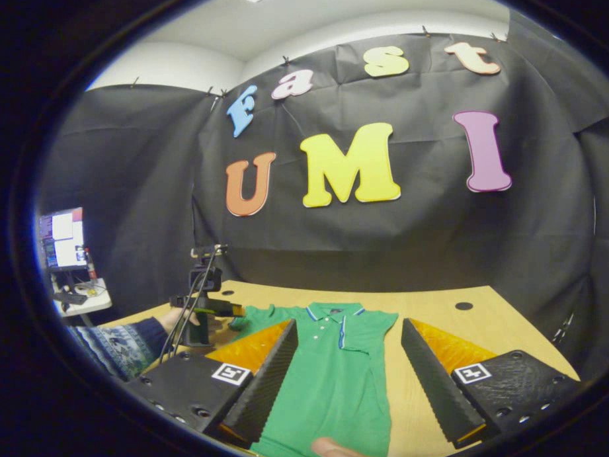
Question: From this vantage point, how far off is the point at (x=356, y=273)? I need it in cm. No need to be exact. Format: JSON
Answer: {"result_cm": 70}

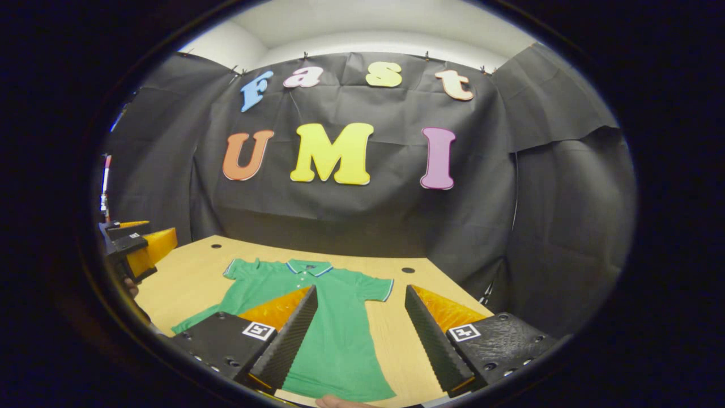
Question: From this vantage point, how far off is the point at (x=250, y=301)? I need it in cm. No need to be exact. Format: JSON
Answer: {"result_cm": 34}

